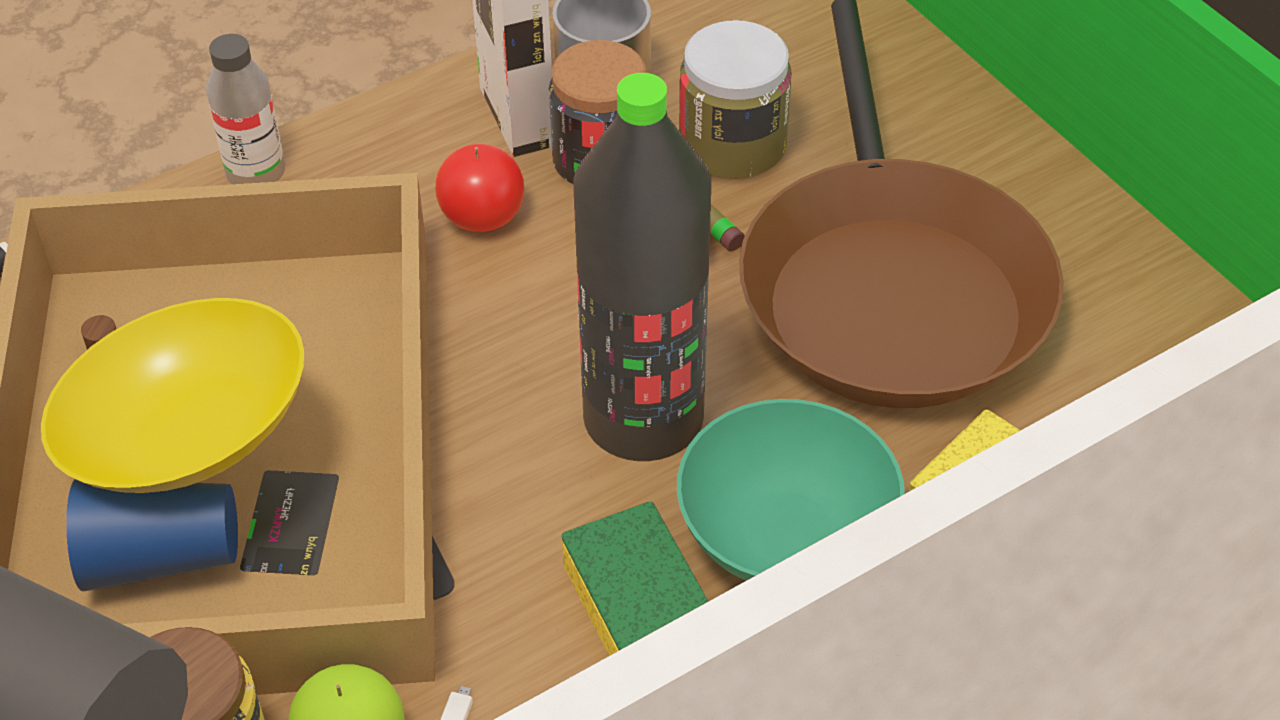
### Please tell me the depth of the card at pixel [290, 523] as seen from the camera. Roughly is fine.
1.3m or so.

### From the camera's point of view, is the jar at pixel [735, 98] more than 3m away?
no

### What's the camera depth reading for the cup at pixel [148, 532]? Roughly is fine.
Depth: 1.3m.

